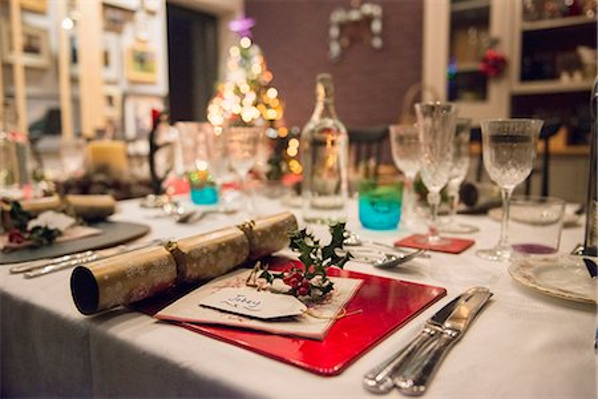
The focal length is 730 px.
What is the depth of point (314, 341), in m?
0.670
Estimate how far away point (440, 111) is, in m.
1.033
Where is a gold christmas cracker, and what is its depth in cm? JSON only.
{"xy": [177, 264], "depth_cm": 78.3}
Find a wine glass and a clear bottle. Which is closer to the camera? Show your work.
Wine glass: pixel (508, 166), depth: about 94.9 cm
Clear bottle: pixel (324, 160), depth: about 127.9 cm
Compare the depths: 94.9 < 127.9
Closer to the camera: wine glass
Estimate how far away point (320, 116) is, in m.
1.272
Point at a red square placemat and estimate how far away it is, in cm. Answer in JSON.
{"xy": [343, 334], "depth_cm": 68.3}
